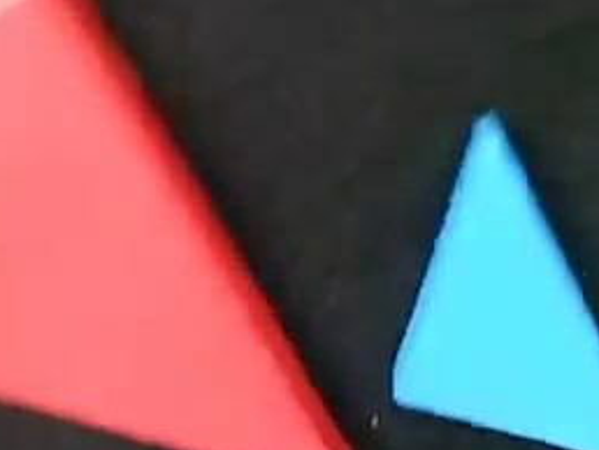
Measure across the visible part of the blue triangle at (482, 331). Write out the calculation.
Real size ≈ 2.5 cm
Edge pixels: (392, 373), (578, 288)
Size in pixels = sqrt((578 - 392)^2 + (373 - 288)^2) = 205 px
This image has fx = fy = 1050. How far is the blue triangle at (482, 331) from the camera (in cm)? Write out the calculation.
Depth = focal length * real size / size in pixels = 1050 * 2.5 / 205 = 12.8 cm
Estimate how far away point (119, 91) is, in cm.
11.7
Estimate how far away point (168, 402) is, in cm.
13.4
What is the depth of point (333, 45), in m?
0.12
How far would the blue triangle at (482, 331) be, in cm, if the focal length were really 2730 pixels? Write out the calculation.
Depth = focal length * real size / size in pixels = 2730 * 2.5 / 205 = 33.3 cm
